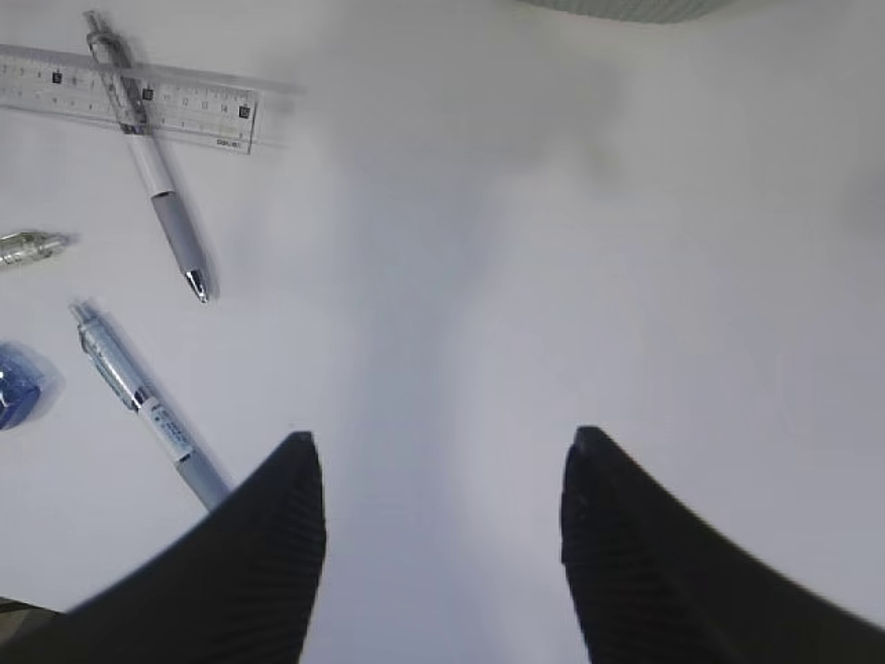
Prompt: what move, relative to the hand itself, reaches the ruler
Measure in inches. No need to be exact.
Response: left by 4 inches, up by 1 inch and forward by 9 inches

